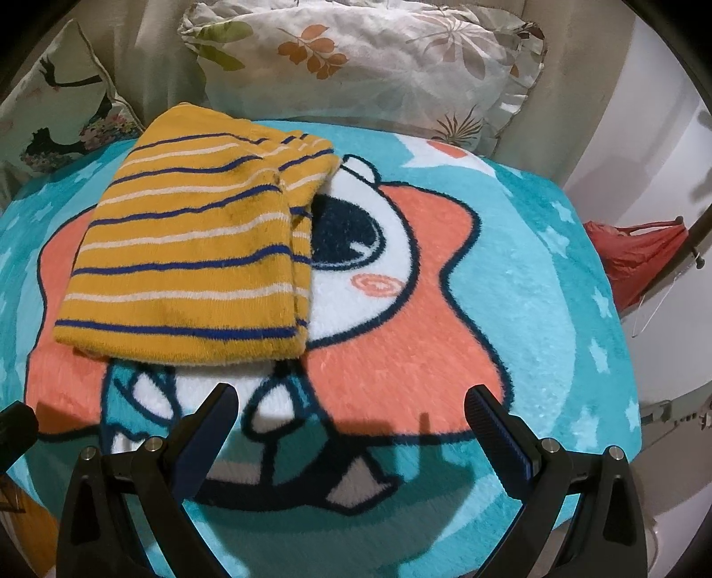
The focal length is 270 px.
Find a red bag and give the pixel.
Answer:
[636,253]

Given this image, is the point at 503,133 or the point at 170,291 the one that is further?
the point at 503,133

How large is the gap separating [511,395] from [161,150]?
0.35 metres

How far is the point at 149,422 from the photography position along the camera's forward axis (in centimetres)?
13.3

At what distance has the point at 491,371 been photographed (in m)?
0.19

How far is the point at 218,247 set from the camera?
0.14m

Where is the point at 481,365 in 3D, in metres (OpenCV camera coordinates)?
(0.099, 0.045, 0.190)

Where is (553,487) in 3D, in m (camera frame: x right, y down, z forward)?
(0.053, 0.048, 0.045)

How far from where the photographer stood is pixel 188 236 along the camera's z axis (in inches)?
5.78

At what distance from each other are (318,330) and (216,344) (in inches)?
2.92

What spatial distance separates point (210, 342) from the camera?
0.13 m

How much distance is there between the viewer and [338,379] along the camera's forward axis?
17.1 centimetres

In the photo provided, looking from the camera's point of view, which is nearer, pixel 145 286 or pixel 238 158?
pixel 145 286

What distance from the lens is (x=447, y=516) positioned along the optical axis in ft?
0.44

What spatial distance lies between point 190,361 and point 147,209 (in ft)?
0.39

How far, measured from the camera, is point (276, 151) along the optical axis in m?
0.18

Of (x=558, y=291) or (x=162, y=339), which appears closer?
(x=162, y=339)

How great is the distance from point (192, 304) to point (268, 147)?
0.452 feet
